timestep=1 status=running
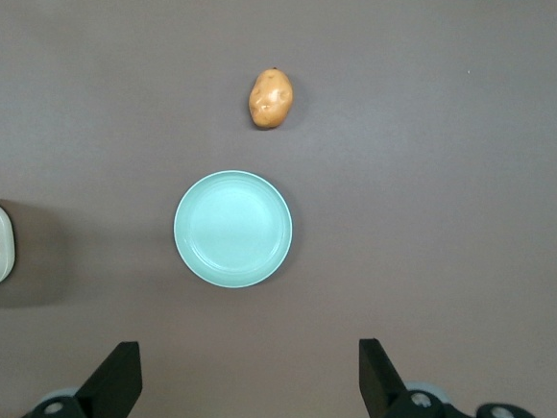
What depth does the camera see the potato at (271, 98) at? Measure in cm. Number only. 57.5
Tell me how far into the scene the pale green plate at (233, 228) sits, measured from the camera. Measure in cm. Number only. 63.6
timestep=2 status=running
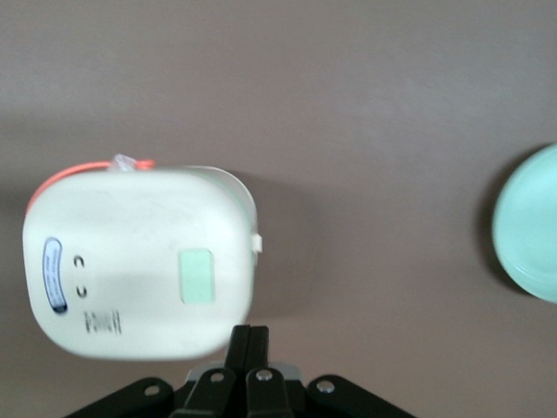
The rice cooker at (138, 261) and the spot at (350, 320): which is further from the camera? spot at (350, 320)
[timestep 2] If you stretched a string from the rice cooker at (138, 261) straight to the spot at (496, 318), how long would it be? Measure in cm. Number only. 45.1
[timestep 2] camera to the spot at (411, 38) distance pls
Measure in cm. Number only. 43.1
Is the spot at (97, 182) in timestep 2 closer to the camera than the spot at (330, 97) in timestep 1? yes
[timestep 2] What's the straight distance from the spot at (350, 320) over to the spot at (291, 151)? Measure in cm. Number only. 23.3
